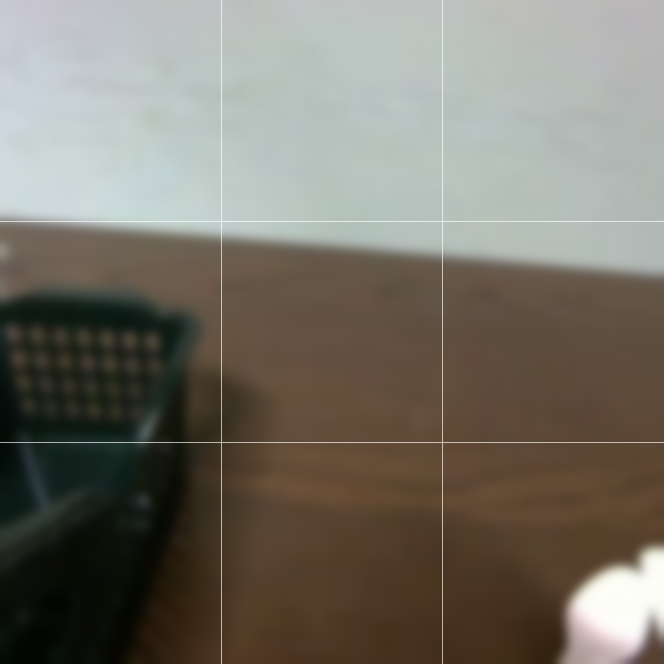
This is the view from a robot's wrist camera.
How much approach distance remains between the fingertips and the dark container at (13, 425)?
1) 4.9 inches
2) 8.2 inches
2)
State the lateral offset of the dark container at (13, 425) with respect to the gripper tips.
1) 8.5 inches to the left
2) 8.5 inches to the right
1)
